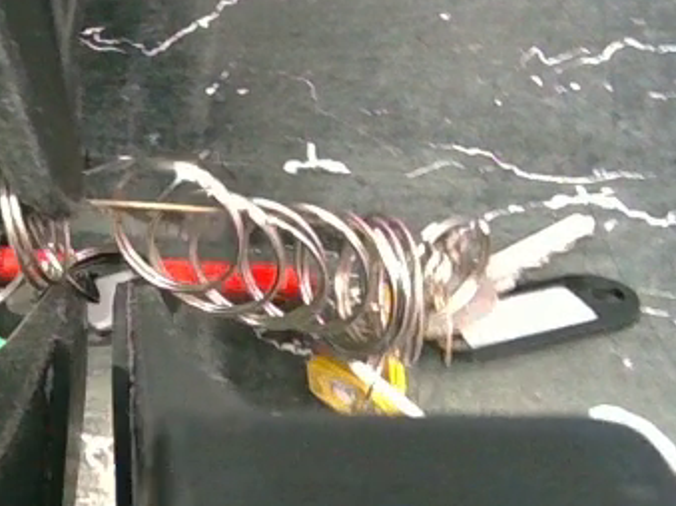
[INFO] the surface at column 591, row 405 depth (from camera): 21.6 centimeters.
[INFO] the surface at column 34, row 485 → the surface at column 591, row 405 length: 15.5 centimeters.
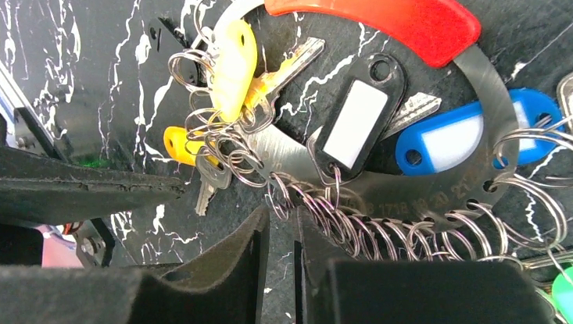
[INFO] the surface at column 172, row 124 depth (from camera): 20.7 centimeters.
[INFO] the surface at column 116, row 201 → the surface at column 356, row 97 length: 10.8 centimeters.
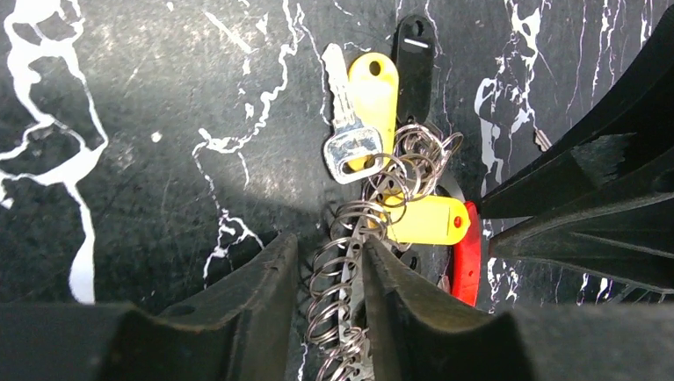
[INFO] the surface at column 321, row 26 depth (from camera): 14.2 centimeters.
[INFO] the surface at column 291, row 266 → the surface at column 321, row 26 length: 8.9 centimeters.
